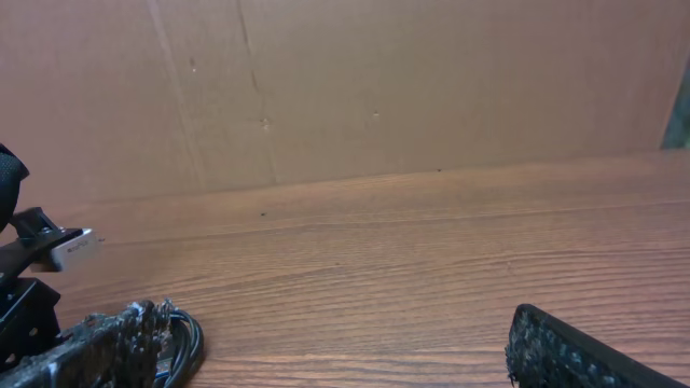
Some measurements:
Measured from the camera, the spot at [353, 23] is 53.3 centimetres away.
Of the spot at [67, 121] and the spot at [563, 362], the lower depth value goes to the spot at [563, 362].
The z-distance from the camera to the spot at [492, 247] is 40.4 centimetres.
The spot at [127, 195] sits deeper in the scene than the spot at [423, 110], by 10.0 centimetres.
Taking depth into account, the spot at [127, 195] and the spot at [492, 247] are 65.9 centimetres apart.
